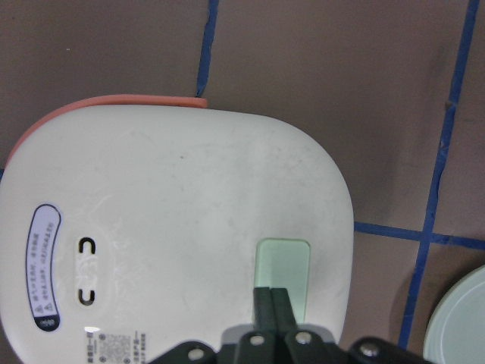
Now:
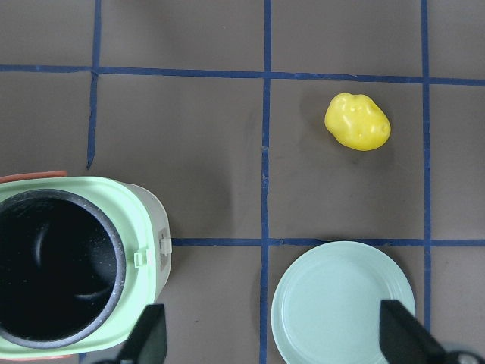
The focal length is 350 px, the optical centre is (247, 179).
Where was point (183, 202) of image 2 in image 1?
hidden
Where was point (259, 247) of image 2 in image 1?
[417, 243]
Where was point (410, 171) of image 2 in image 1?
out of view
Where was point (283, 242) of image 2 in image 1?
[450, 240]
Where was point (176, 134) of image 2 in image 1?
[327, 66]
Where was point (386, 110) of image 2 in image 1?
out of view
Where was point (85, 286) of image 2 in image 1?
hidden
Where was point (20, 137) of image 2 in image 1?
[106, 42]
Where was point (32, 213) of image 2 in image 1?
hidden
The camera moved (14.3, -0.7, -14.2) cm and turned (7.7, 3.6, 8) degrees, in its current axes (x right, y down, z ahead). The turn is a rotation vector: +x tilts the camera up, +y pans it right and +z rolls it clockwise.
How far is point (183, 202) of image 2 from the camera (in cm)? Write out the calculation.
In image 1: hidden, so can't triangulate
Estimated depth ≈ 49.2 cm
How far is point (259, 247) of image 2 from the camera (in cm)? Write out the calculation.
In image 1: (417, 243)
Lens distortion: small
Corrected for the turn = (417, 243) rotated by (-7.7, -3.6, -8) degrees = (406, 267)
Disparity in x = 406 − 259 = 147 px
Pixels from centre = 406 − 247 = 159 px
Depth = (focal length × move right − pixels from centre × move ahead) ÷ disparity = (350 × 14.3 − 159 × (-14.2)) ÷ 147 = (5005 − (-2257.8)) ÷ 147 = 7262.8 ÷ 147 = 49.4 cm
